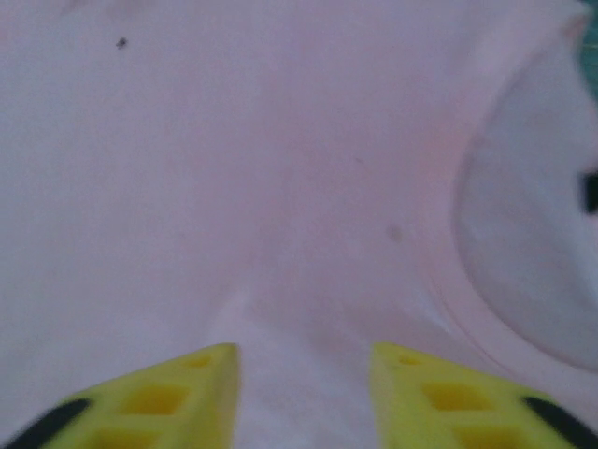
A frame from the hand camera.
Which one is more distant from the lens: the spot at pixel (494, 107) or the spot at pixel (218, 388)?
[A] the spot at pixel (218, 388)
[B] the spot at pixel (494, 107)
[B]
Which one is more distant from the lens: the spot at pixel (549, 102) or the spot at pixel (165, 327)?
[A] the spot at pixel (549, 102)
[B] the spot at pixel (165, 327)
[B]
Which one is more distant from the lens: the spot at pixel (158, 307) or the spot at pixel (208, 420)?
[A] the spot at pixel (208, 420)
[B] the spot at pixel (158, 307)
[B]
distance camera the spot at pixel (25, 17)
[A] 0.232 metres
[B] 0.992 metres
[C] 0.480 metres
[A]
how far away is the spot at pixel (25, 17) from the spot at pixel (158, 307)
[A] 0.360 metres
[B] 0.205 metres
[B]
